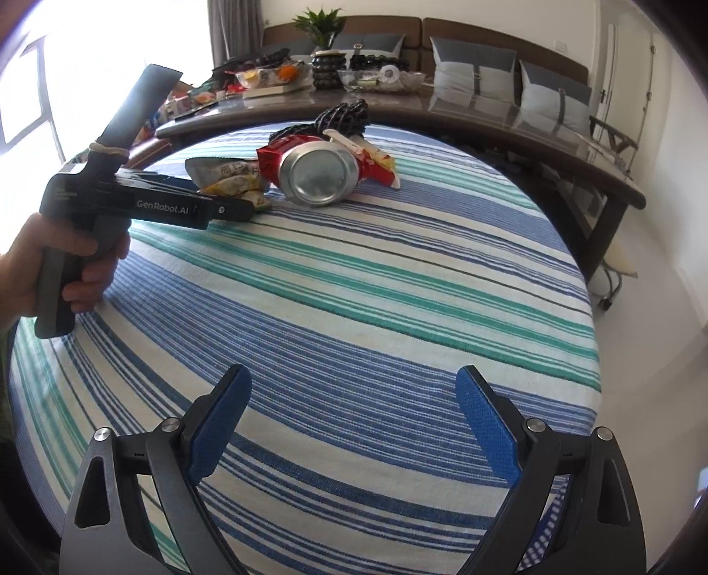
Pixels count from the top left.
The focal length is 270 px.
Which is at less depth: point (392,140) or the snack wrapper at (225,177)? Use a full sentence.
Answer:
From the camera's viewpoint, the closer of point (392,140) and the snack wrapper at (225,177) is the snack wrapper at (225,177).
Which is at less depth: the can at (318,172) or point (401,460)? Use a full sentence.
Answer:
From the camera's viewpoint, the closer of the can at (318,172) and point (401,460) is point (401,460).
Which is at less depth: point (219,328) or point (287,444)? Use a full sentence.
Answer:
From the camera's viewpoint, the closer of point (219,328) and point (287,444) is point (287,444).
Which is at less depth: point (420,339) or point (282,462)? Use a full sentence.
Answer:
From the camera's viewpoint, the closer of point (420,339) and point (282,462) is point (282,462).
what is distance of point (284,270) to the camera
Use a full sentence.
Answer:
Point (284,270) has a depth from the camera of 7.0 inches.
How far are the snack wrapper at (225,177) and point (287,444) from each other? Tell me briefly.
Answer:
Straight-line distance, the snack wrapper at (225,177) to point (287,444): 8.4 inches.
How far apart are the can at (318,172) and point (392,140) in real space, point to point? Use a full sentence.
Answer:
Taking depth into account, the can at (318,172) and point (392,140) are 8.8 inches apart.
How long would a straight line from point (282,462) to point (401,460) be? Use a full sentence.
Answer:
The vector from point (282,462) to point (401,460) has a length of 2.0 inches.
